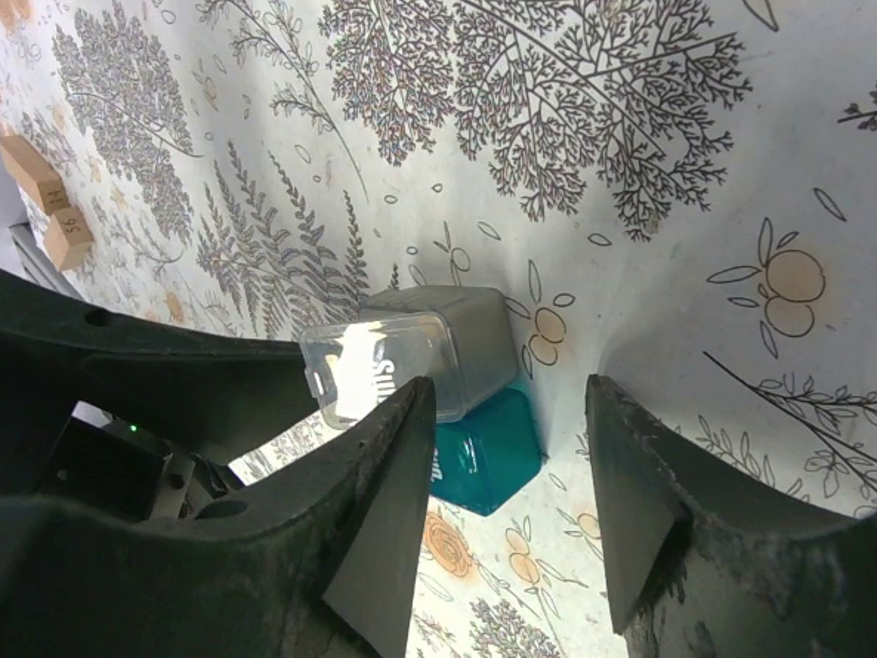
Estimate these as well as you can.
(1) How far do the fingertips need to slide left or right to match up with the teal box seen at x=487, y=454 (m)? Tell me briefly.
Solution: 0.006 metres left, approximately.
